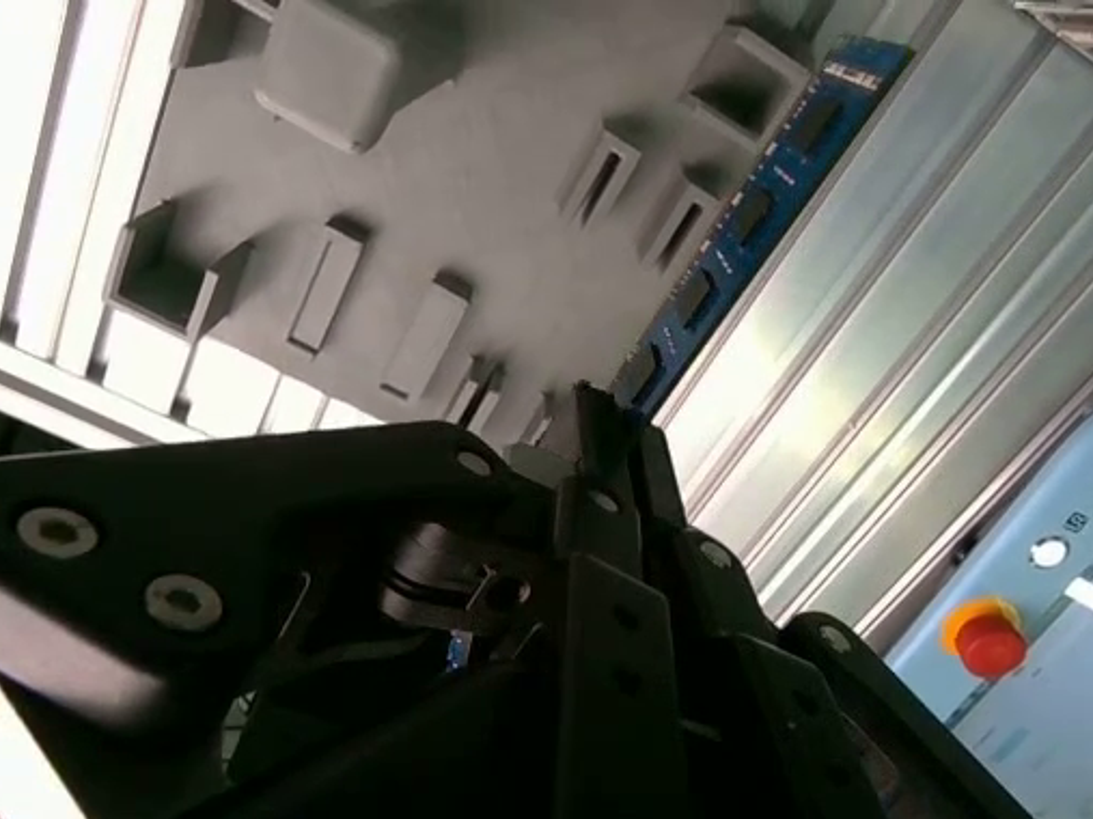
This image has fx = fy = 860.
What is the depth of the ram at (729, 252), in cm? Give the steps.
Physical size ≈ 6.9 cm
Endpoints: (623, 401), (880, 42)
Size in pixels = √((880 - 623)² + (401 - 42)²) = 442 px
Distance = focal length × physical size / size in pixels = 860 × 6.9 / 442 = 13.4 cm
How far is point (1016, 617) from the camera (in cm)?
40.2
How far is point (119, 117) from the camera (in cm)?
32.9
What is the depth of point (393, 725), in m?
0.075
